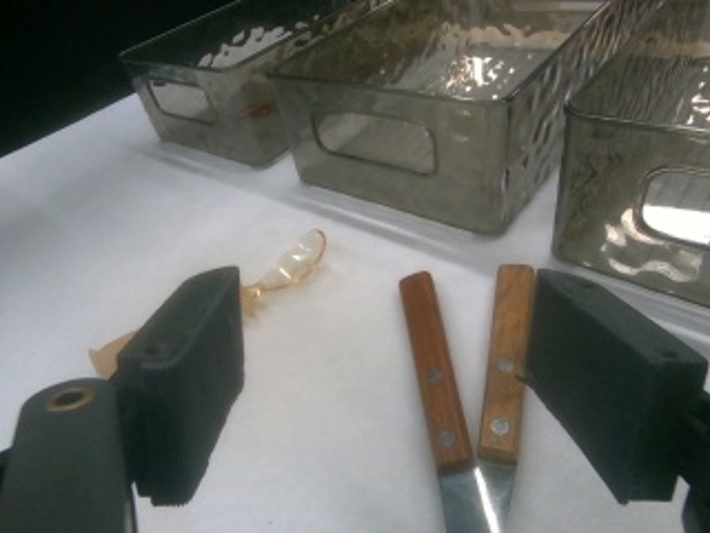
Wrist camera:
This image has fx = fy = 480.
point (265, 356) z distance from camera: 9 inches
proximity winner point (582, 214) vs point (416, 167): point (582, 214)
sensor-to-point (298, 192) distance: 13 inches
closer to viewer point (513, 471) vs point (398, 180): point (513, 471)
